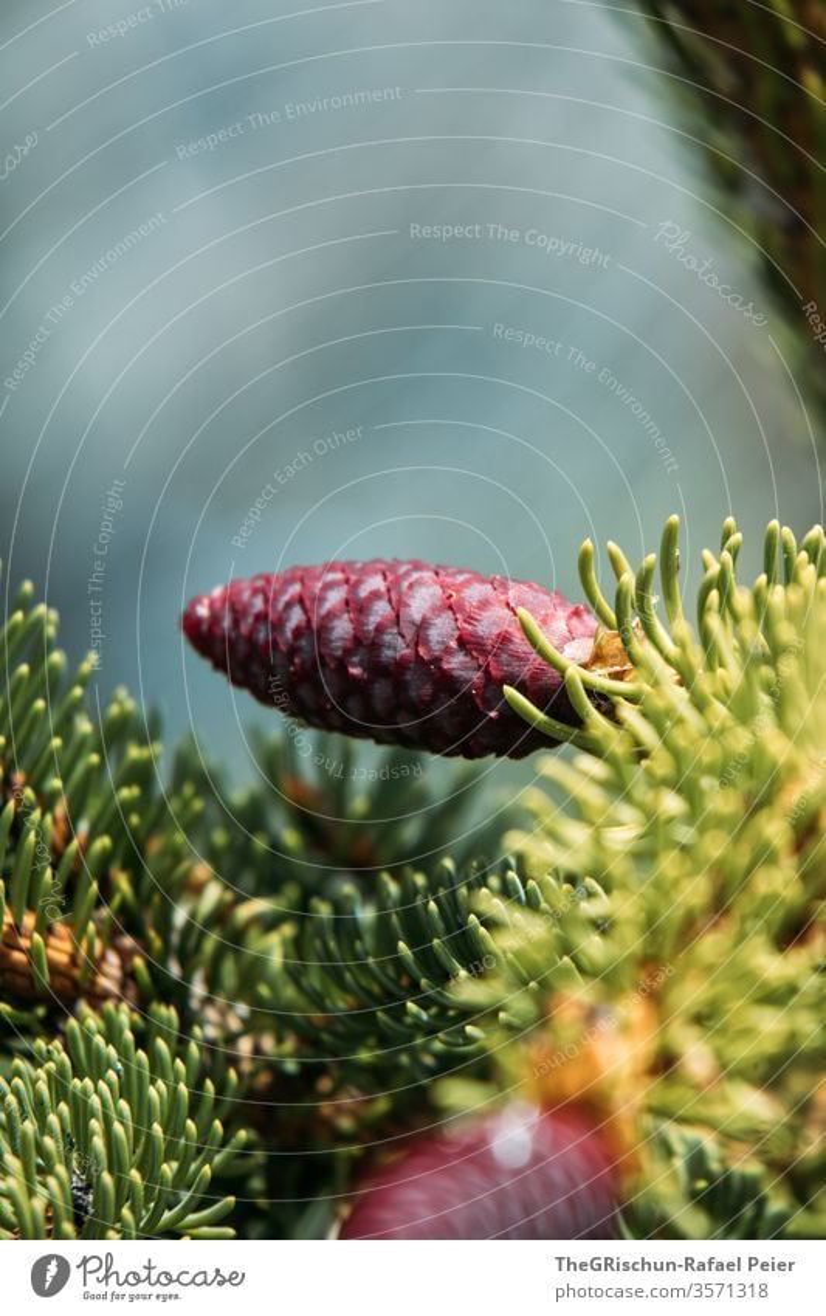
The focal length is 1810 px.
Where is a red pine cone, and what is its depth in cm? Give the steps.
Pixel: (394, 651)
Edge pixels: (183, 626), (586, 658)
Size in pixels = √((586 − 183)² + (658 − 626)²) = 404 px
True size ≈ 4.8 cm
Depth = focal length × true size / size in pixels = 1810 × 4.8 / 404 = 21.5 cm
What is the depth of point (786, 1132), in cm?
20.2
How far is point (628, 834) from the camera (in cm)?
20.2
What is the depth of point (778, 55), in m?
0.24
